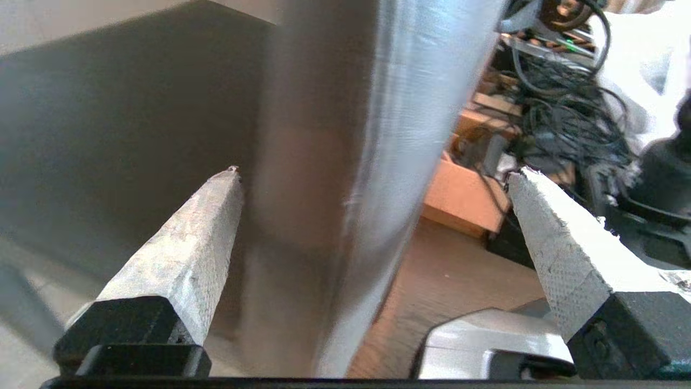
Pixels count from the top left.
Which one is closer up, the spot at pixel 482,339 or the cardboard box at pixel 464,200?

the spot at pixel 482,339

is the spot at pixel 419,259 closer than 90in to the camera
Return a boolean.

true

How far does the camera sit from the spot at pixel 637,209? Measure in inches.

19.4in

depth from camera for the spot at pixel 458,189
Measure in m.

0.884m

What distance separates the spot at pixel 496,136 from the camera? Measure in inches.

38.6in

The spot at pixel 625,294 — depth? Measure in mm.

79mm

